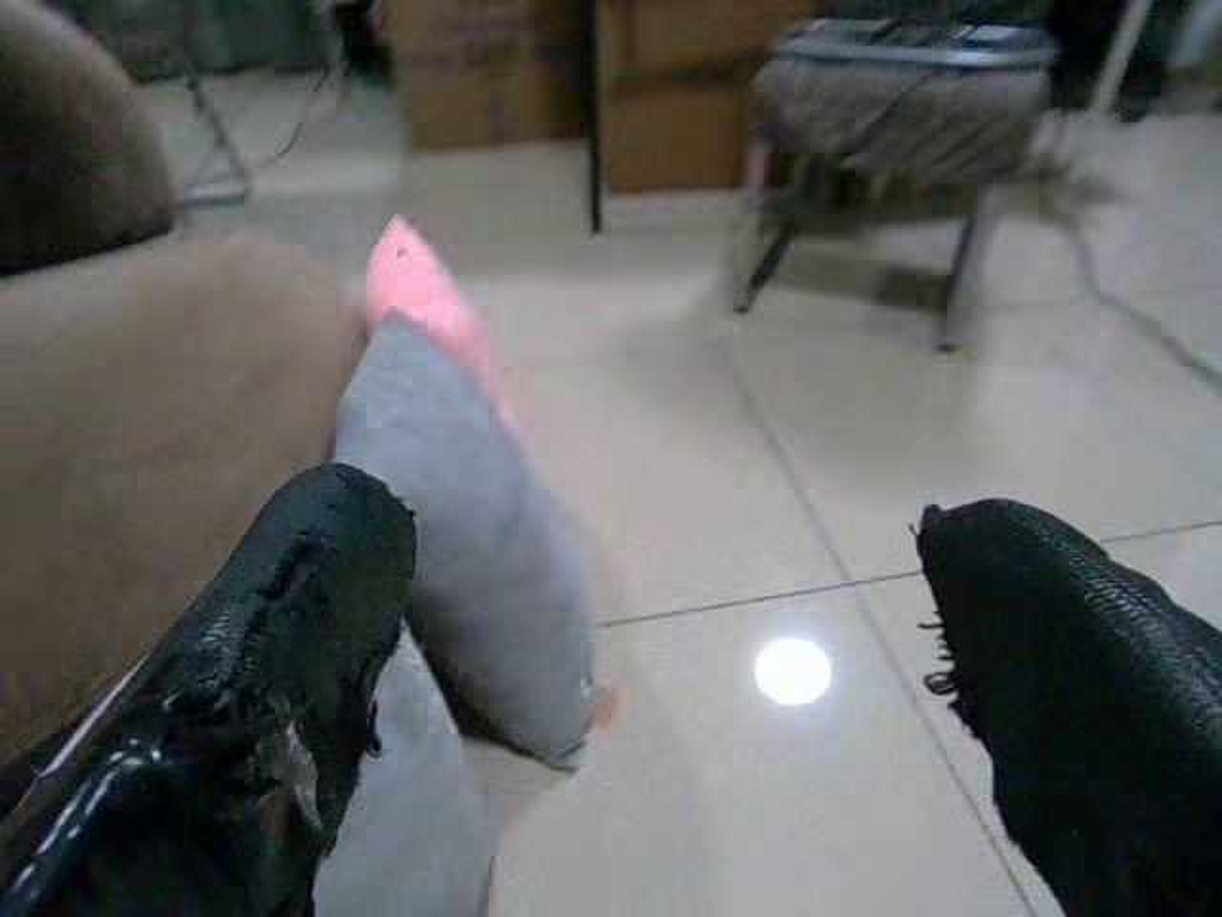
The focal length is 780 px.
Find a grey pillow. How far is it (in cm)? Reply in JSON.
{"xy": [499, 616], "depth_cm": 60.5}
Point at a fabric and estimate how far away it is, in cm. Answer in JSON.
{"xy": [176, 373], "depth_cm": 58.9}
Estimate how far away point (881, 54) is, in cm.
113.2
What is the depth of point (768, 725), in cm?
79.2
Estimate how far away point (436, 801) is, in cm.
50.6
